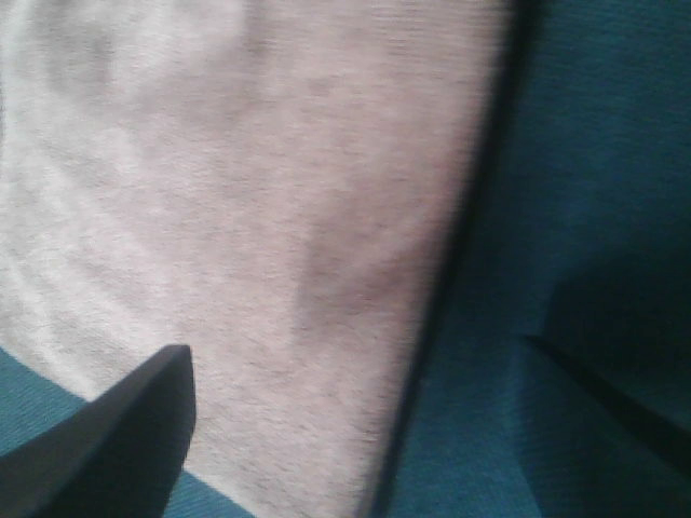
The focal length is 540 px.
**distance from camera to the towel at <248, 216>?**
The estimated depth of the towel at <248, 216> from the camera is 5.9 in.

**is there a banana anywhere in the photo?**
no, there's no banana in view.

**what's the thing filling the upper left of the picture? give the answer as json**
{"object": "piece of cloth"}

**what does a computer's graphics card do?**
it handles the work of drawing images and video for the screen.

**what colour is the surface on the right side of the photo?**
dark teal blue

